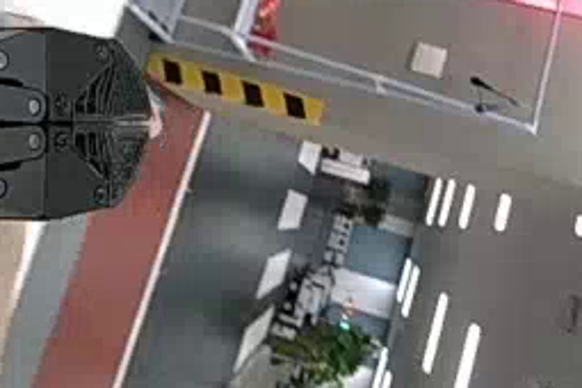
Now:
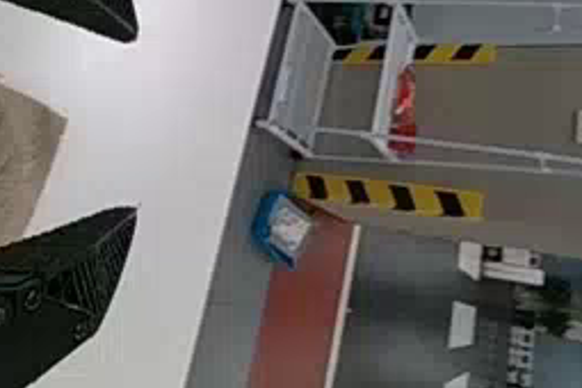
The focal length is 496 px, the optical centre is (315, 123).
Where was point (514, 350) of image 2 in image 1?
[334, 234]
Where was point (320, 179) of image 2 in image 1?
[176, 65]
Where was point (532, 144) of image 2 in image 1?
[374, 65]
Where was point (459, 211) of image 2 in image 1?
[302, 113]
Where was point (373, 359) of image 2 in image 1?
[206, 234]
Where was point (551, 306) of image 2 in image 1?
[371, 202]
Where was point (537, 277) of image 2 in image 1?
[365, 176]
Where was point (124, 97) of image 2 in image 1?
out of view
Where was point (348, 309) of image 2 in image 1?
[188, 188]
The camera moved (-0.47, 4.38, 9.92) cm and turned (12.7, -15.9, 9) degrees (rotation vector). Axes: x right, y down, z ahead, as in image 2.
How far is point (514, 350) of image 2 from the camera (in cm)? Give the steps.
Match in image 1: (334, 234)
Lens distortion: small
Corrected for the turn = (334, 234) rotated by (-12.7, 15.9, -9) degrees = (514, 352)
Parallax in y = 352 - 350 = 2 px, too small to triangulate
Depth ≈ 1278.7 cm
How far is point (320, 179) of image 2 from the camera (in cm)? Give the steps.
Match in image 1: (176, 65)
Lens distortion: small
Corrected for the turn = (176, 65) rotated by (-12.7, 15.9, -9) degrees = (318, 187)
Parallax in y = 187 - 179 = 8 px, too small to triangulate
Depth ≈ 210.3 cm
